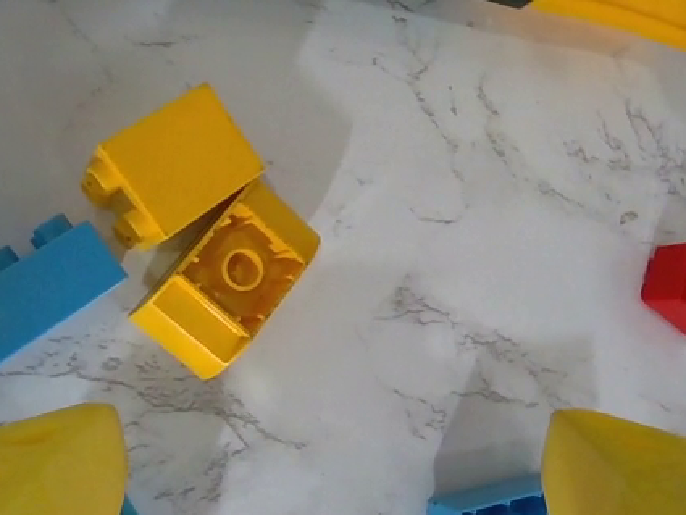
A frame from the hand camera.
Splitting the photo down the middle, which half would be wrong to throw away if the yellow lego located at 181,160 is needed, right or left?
left
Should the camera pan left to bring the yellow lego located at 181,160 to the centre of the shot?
yes
